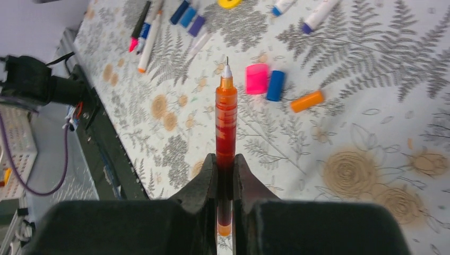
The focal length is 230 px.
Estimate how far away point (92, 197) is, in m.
0.47
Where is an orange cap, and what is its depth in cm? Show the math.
Position in the image: (313, 98)
Edge pixels: (291, 108), (322, 95)
Apparent size = √((322 − 291)² + (108 − 95)²) = 34 px
Real size ≈ 3.1 cm
Distance = focal length × real size ÷ apparent size = 230 × 3.1 ÷ 34 = 21.0 cm
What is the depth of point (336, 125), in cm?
21.2
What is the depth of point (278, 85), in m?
0.24
